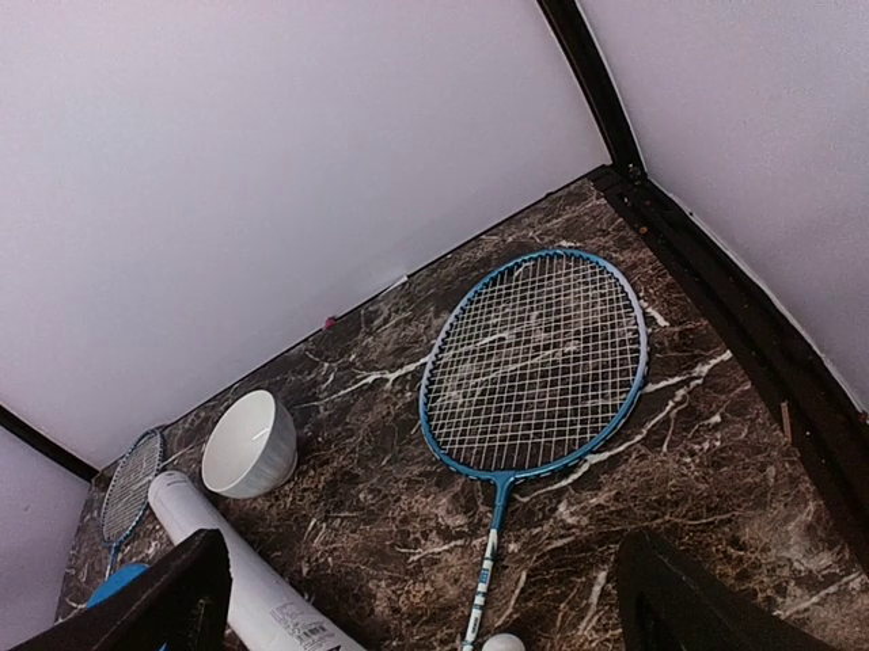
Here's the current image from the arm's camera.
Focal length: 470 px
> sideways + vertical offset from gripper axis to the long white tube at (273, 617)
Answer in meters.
left by 0.108 m; down by 0.223 m
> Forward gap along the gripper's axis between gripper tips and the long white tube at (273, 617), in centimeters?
9.9 cm
